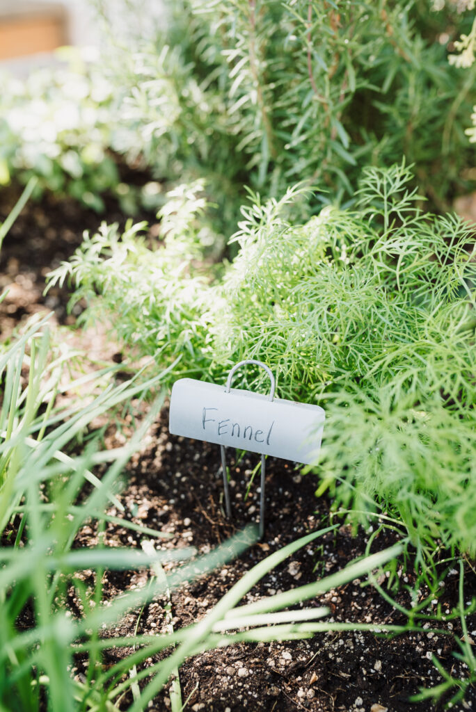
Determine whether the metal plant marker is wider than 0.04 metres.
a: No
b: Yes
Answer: b: Yes
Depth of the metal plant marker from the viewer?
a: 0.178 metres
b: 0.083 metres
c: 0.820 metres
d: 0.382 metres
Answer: d: 0.382 metres
